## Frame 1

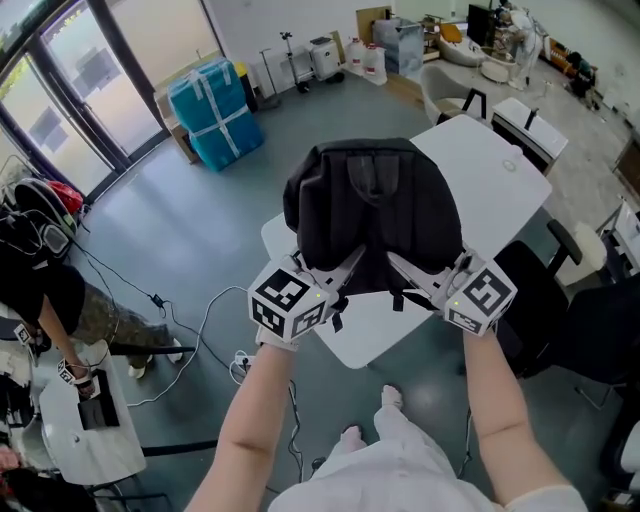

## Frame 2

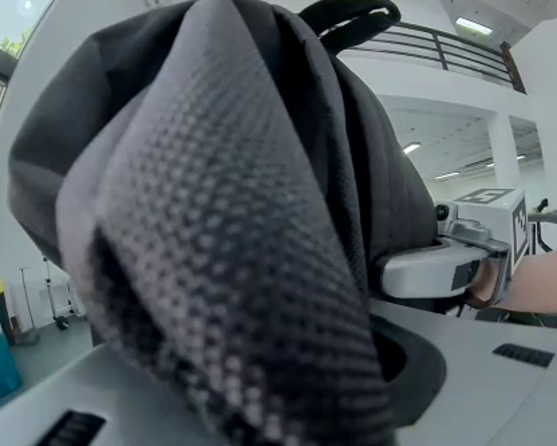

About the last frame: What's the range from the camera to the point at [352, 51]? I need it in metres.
1.81
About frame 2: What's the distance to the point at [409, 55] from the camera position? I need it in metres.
1.67
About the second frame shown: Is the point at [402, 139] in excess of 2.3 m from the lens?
yes
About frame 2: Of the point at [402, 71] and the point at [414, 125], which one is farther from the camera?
point at [414, 125]
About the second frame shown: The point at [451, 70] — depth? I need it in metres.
1.61
